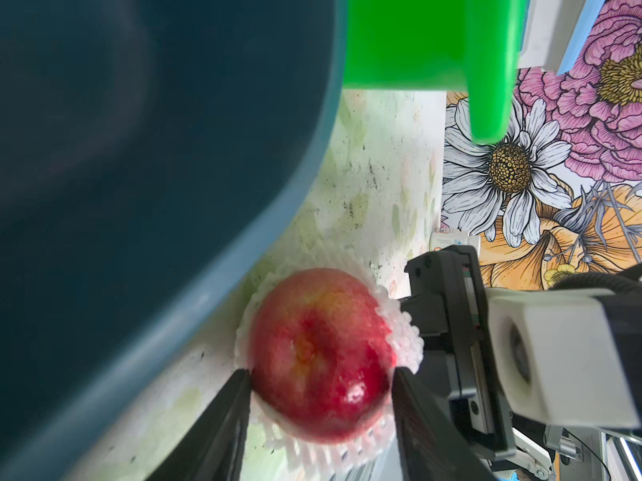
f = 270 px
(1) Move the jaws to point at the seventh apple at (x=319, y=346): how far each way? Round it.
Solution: 0 centimetres left / 1 centimetre up
